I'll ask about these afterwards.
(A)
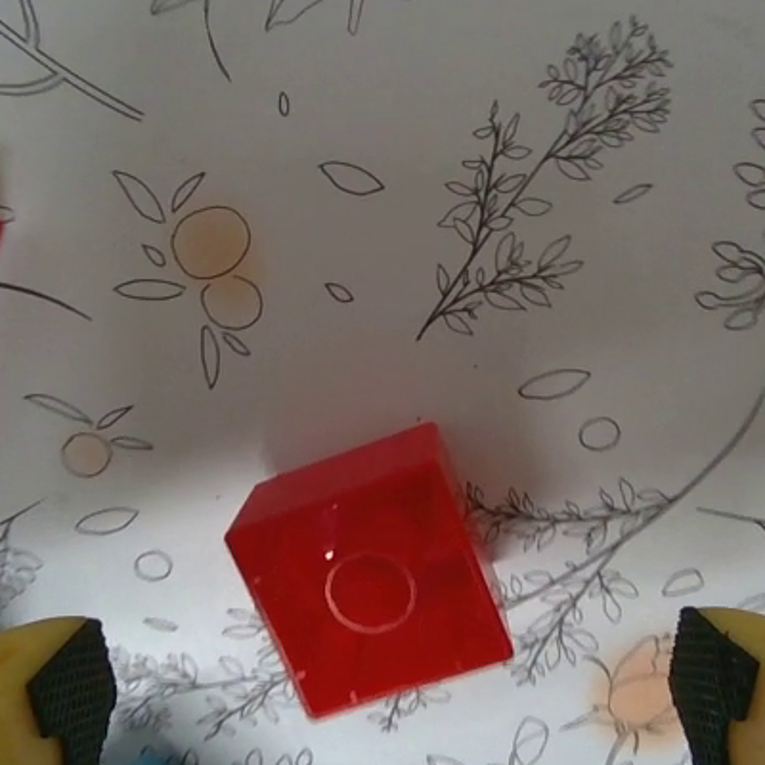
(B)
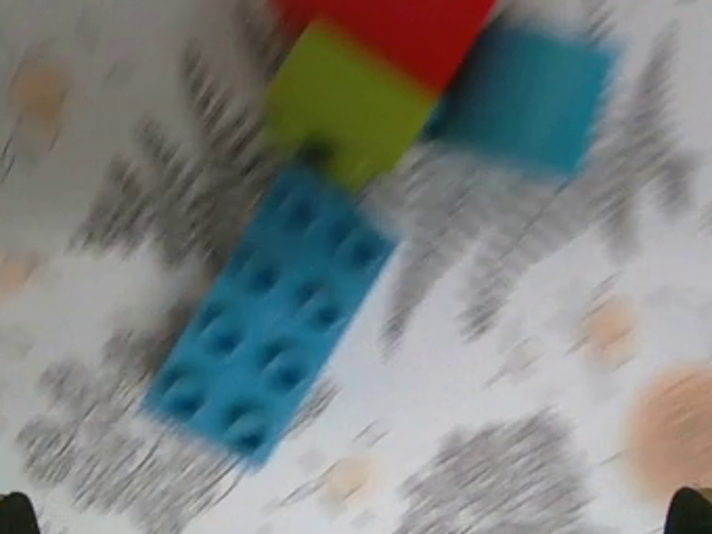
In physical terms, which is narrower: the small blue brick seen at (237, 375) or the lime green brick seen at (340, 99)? lime green brick
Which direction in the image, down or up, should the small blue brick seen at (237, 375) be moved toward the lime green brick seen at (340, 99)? up
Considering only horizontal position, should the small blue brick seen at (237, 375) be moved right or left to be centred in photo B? right
